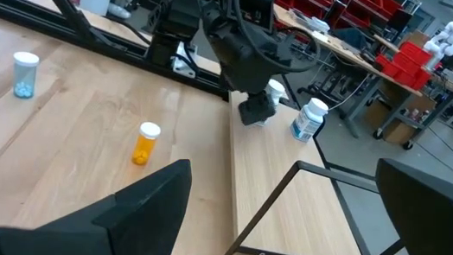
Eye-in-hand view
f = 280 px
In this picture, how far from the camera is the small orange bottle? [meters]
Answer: 0.371
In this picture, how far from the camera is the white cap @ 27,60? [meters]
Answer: 0.364
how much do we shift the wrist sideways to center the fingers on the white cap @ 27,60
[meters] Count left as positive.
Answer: +0.313
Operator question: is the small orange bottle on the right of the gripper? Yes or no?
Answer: No
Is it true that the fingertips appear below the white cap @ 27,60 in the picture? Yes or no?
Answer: Yes
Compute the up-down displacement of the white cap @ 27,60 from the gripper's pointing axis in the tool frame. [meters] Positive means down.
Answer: -0.004
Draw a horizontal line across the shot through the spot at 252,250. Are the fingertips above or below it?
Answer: Above
